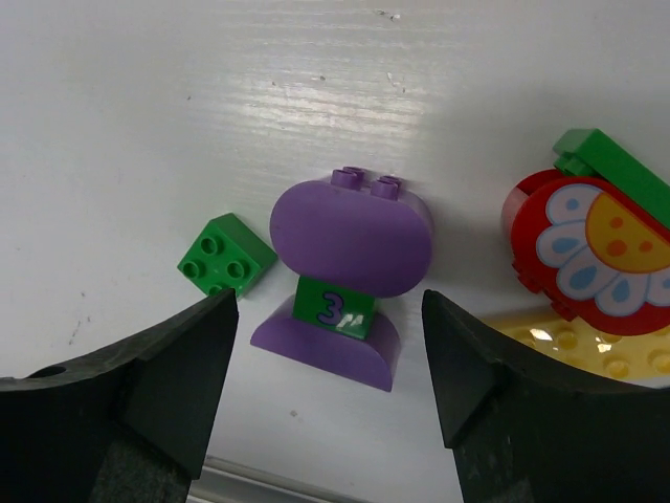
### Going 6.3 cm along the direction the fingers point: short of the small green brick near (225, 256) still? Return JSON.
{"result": false}

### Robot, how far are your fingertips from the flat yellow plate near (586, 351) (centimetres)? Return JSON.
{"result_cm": 10.8}

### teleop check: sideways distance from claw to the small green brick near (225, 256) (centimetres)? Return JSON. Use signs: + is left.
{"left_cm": 4.7}

